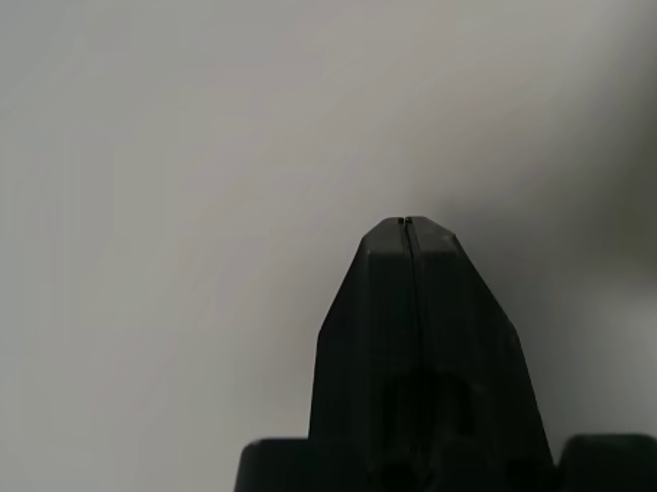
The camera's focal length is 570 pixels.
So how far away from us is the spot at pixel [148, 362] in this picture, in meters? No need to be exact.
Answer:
0.20 m
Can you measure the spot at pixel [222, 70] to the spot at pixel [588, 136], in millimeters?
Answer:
131 mm
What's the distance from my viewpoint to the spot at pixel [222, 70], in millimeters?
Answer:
210 mm
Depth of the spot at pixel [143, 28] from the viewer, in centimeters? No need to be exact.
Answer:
23 cm
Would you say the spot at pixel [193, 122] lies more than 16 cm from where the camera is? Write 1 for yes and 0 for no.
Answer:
1
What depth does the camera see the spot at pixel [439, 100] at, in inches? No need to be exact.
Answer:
7 in
